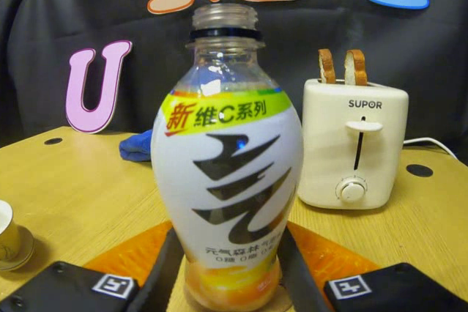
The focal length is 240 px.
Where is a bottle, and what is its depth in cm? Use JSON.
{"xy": [227, 123], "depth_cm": 7.3}
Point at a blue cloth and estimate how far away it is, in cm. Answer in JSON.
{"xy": [136, 145], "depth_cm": 43.3}
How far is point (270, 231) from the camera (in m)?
0.09
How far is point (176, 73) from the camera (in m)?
0.60
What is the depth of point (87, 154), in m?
0.48
